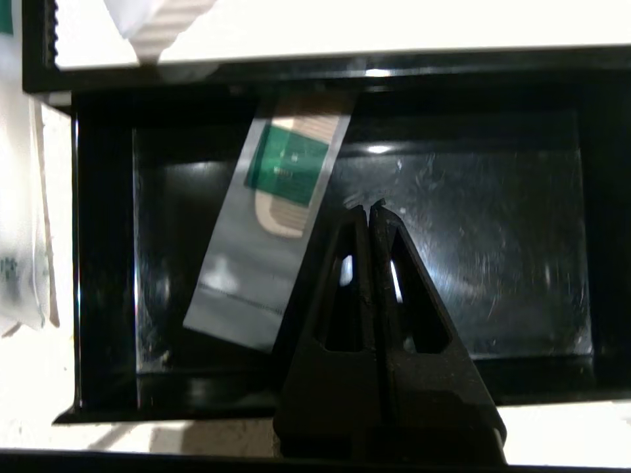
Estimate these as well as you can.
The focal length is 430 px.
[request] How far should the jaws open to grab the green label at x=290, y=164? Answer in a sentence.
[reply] The estimated width of the green label at x=290, y=164 is 2.9 centimetres.
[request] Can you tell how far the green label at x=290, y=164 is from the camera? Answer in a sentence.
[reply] From where the picture was taken, the green label at x=290, y=164 is about 18.0 centimetres away.
